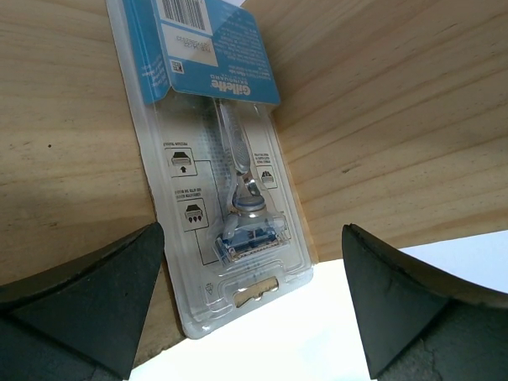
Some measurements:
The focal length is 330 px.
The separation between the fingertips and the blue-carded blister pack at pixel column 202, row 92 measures 3 inches.
